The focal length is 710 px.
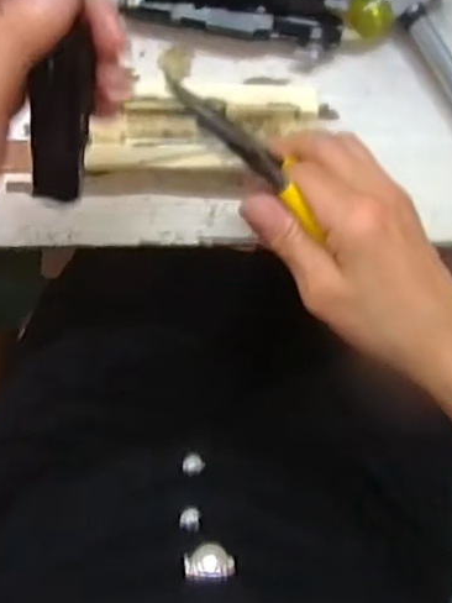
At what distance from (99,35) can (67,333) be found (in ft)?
0.826

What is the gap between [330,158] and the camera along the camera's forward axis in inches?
12.18

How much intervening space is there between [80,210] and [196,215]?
62 mm

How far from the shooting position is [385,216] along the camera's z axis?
0.285 m

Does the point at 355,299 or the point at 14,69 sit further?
the point at 355,299

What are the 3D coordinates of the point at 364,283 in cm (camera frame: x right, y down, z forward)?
(5.6, -0.7, 28.3)

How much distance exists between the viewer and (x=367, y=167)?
1.027ft

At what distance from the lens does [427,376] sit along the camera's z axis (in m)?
0.294

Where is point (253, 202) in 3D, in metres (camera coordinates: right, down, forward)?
(0.012, -0.043, 0.306)

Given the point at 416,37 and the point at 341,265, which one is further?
the point at 416,37

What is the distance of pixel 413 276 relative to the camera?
0.946 feet

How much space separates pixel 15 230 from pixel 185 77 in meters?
0.124

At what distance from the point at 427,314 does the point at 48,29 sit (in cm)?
18.3

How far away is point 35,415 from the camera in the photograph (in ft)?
1.555

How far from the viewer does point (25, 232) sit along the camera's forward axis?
1.264ft

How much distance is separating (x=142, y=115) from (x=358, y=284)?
16.2 centimetres

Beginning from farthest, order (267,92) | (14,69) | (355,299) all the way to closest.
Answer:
1. (267,92)
2. (355,299)
3. (14,69)

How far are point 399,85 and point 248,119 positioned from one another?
0.093m

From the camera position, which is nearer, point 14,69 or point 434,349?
point 14,69

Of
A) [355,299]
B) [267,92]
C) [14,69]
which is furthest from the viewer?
[267,92]

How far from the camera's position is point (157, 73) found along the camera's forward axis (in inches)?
15.20

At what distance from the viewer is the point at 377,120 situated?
39.5cm

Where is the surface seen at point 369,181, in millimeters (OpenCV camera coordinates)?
(62, -52, 301)
